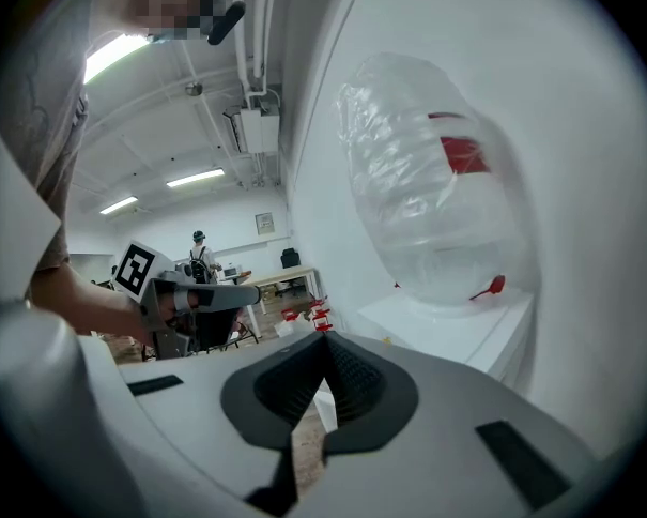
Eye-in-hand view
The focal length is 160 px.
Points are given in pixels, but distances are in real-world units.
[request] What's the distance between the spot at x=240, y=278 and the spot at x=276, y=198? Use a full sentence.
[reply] From the spot at x=240, y=278 to the spot at x=276, y=198 it is 224.3 centimeters.
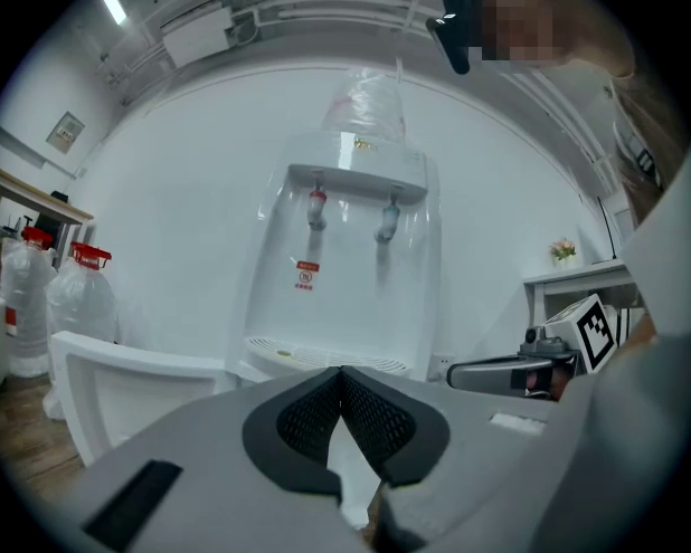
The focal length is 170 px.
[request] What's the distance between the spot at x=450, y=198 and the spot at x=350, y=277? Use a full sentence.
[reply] From the spot at x=450, y=198 to the spot at x=350, y=277 it is 65.2 centimeters.
